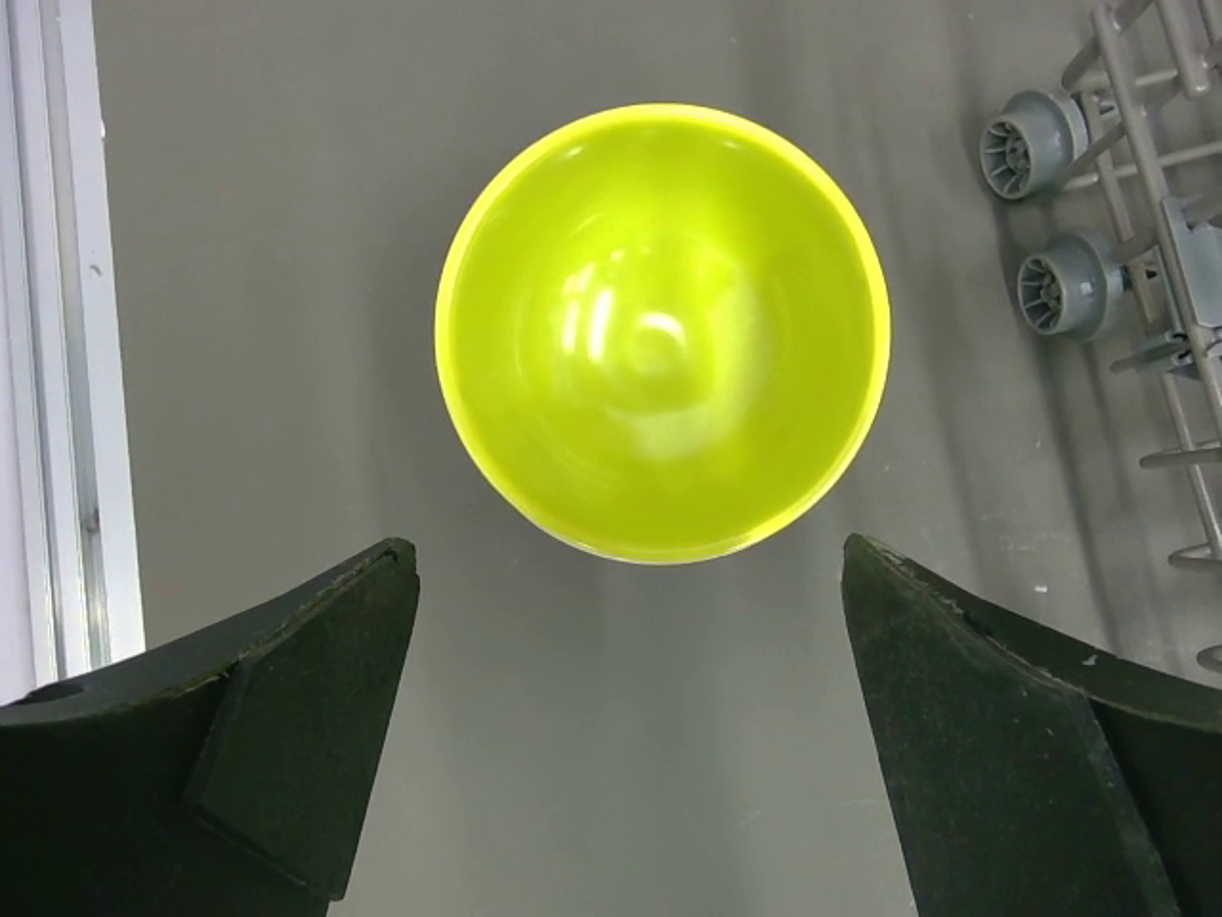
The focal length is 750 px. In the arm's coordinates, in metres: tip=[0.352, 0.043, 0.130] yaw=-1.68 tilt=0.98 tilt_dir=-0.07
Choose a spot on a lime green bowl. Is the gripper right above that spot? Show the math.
Lime green bowl: pixel (663, 323)
Going straight down, the gripper lands at: (637, 552)
Offset right in the picture ~ 0.007 m
Offset up in the picture ~ 0.068 m
Picture right, in the arm's axes = (cos(yaw), sin(yaw)) = (cos(-1.68), sin(-1.68)) = (-0.109, -0.994)
Picture up, in the arm's axes = (-sin(yaw), cos(yaw)) = (0.994, -0.109)
Move = offset right * picture right + offset up * picture up = 0.007 * (-0.109, -0.994) + 0.068 * (0.994, -0.109) = (0.067, -0.014) m
New position = tip + move = (0.352, 0.043) + (0.067, -0.014) = (0.419, 0.029) m
Distance to move = sqrt(0.067**2 + (-0.014)**2) = 0.068 m
Lined up (within 0.02 m)? 0.068 >= 0.02, so no
